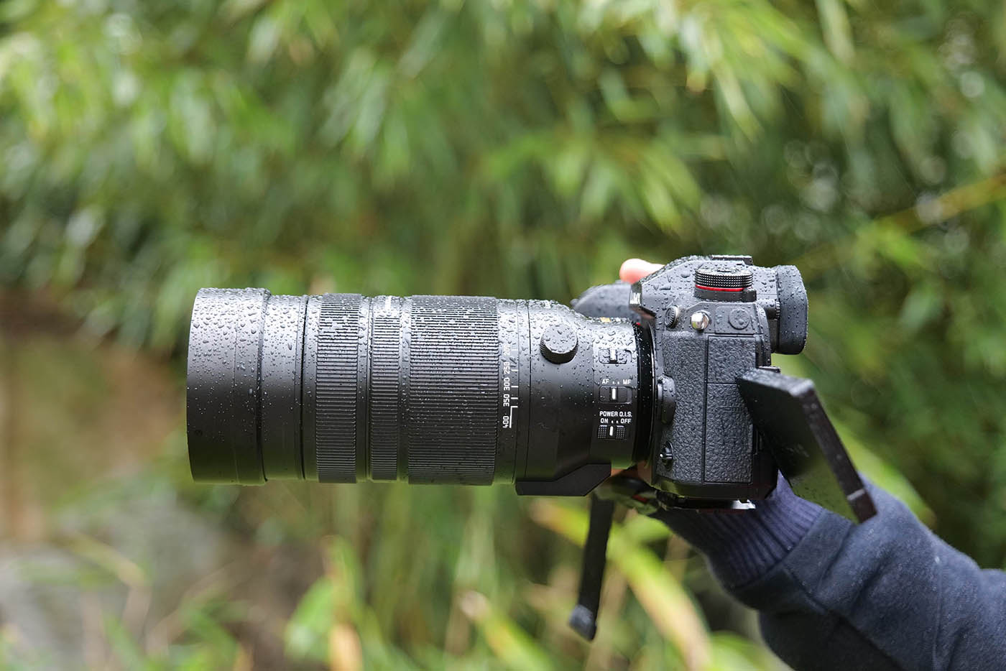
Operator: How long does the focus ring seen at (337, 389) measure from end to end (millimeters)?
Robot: roughly 80 mm
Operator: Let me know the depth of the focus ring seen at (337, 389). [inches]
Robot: roughly 21.0 in
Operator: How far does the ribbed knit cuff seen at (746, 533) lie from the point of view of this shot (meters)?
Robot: roughly 0.561 m
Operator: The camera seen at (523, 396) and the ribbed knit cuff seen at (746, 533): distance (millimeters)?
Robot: roughly 120 mm
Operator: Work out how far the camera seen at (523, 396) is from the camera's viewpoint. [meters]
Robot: roughly 0.539 m
